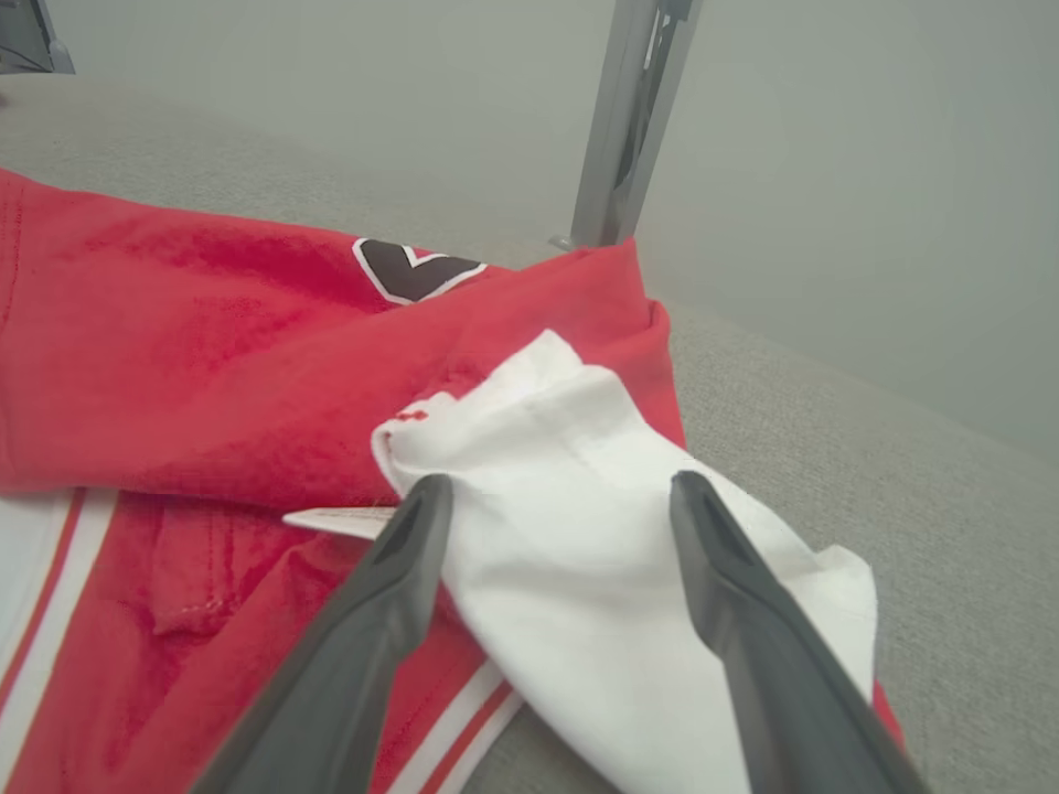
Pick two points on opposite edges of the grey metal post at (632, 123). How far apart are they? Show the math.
Real size: about 7.3 cm
Edges: (593, 112), (663, 132)
Size in pixels = sqrt((663 - 593)^2 + (132 - 112)^2) = 73 px
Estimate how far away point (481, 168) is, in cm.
63.8
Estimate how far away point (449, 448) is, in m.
0.112
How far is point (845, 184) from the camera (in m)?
0.484
